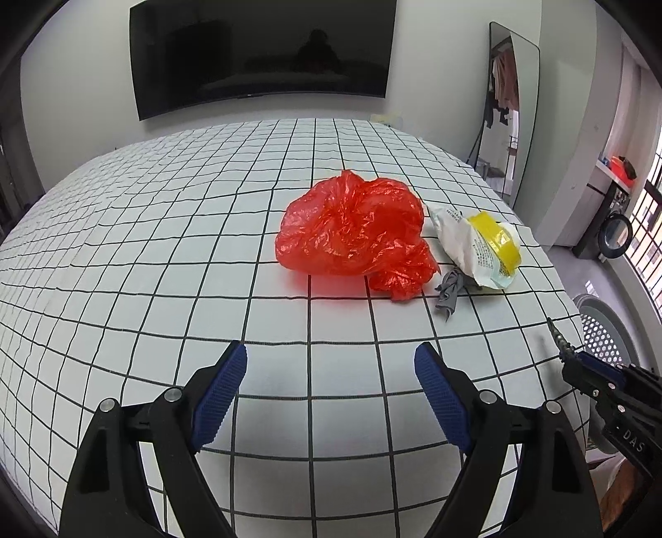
Is a finger opening of 6.1 cm too small for the red bag at (355, 231)? Format: JSON -> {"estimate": true}
If the red bag at (355, 231) stays put, which way does the packet go to reach it, right or left? Format: JSON -> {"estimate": "left"}
Determine whether the grey scrap must move left or right to become horizontally centred in the image. Format: JSON -> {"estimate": "left"}
